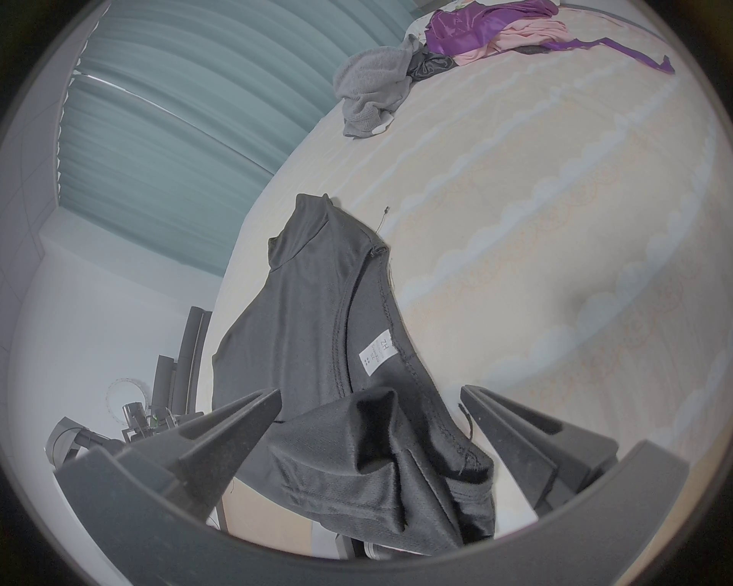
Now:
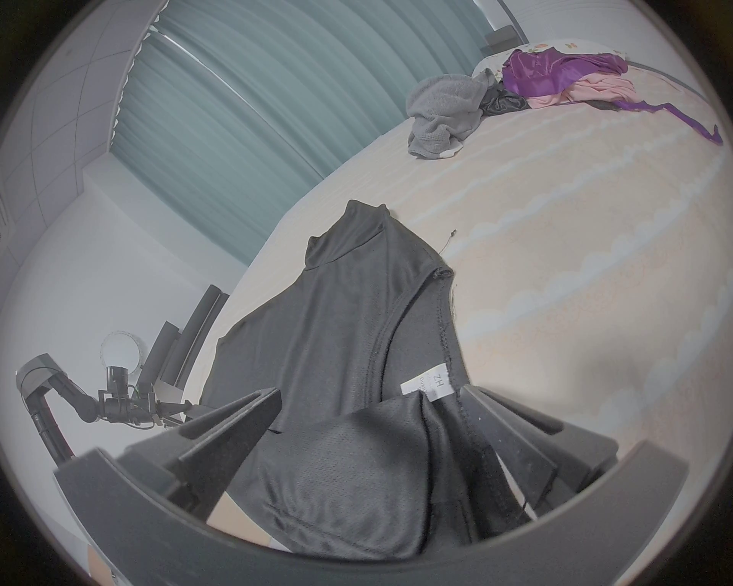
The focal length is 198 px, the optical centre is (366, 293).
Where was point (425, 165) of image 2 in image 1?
[361, 145]
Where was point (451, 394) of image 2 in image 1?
[396, 354]
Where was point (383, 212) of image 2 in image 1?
[325, 202]
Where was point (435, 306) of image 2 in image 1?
[376, 282]
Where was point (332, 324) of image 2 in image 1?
[301, 316]
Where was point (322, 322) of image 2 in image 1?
[293, 317]
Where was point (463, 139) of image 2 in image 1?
[394, 110]
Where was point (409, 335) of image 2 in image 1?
[359, 311]
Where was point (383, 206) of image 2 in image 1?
[325, 196]
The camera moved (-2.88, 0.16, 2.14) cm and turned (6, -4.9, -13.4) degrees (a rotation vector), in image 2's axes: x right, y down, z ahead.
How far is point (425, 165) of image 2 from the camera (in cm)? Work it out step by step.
In image 1: (361, 145)
Lens distortion: too large to triangulate
Estimated depth ≈ 30.0 cm
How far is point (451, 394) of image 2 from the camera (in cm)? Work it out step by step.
In image 1: (396, 354)
Lens distortion: too large to triangulate
Estimated depth ≈ 9.9 cm
